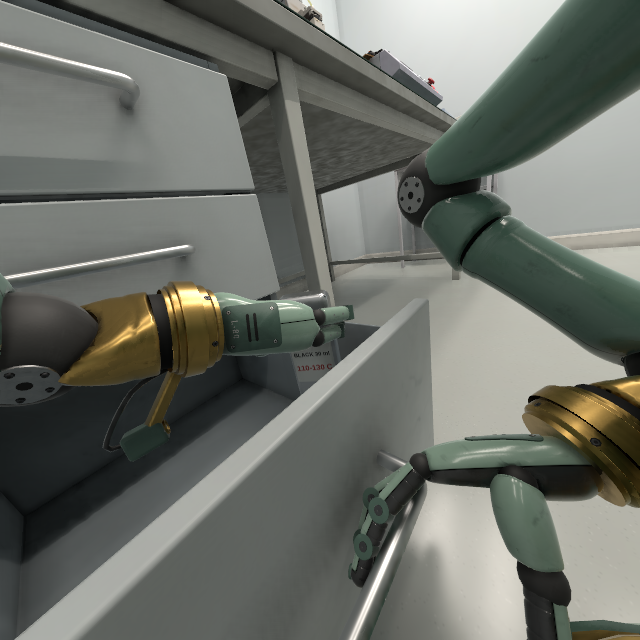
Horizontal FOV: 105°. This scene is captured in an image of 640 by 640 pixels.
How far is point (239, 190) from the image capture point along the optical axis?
358mm

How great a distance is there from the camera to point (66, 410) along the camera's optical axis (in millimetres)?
395

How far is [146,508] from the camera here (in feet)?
1.140

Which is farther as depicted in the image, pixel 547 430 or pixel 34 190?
pixel 34 190

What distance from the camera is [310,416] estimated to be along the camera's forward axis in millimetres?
135

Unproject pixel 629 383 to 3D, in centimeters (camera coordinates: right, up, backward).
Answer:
(16.5, -3.4, -13.1)

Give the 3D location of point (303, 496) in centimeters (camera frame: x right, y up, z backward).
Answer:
(-0.9, -9.9, -13.7)

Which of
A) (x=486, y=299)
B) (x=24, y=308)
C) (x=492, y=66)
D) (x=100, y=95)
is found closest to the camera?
(x=24, y=308)

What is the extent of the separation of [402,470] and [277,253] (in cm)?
171.2

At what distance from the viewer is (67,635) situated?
0.069m

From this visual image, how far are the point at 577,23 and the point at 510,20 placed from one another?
2.298 metres

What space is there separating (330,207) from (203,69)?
193.8cm

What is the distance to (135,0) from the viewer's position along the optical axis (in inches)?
10.62

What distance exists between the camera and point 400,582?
0.314 m

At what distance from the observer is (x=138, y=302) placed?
146 millimetres

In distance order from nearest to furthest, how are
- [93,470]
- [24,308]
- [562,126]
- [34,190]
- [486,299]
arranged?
[24,308]
[562,126]
[34,190]
[93,470]
[486,299]

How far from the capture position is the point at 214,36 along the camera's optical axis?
333 millimetres

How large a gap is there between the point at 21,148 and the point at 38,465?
0.446 meters

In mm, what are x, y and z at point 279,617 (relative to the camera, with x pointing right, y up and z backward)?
(-22, -159, -131)

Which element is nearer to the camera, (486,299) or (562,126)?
(562,126)

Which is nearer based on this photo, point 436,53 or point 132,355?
point 132,355

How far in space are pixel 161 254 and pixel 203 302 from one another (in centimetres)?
14.5

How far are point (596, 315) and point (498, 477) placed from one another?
0.117m
